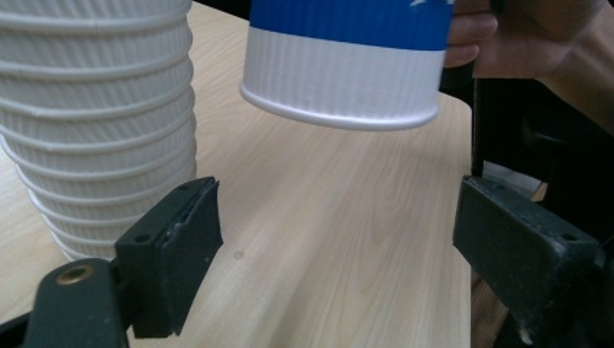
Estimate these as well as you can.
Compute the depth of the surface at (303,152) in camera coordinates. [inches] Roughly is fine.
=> The surface at (303,152) sits 12 inches from the camera.
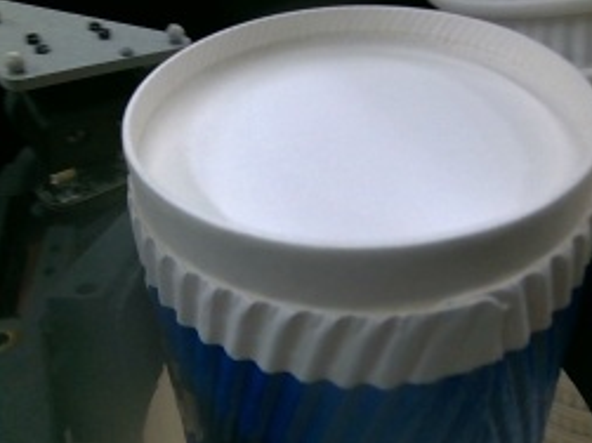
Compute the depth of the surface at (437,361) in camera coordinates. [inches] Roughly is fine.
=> The surface at (437,361) sits 2 inches from the camera.
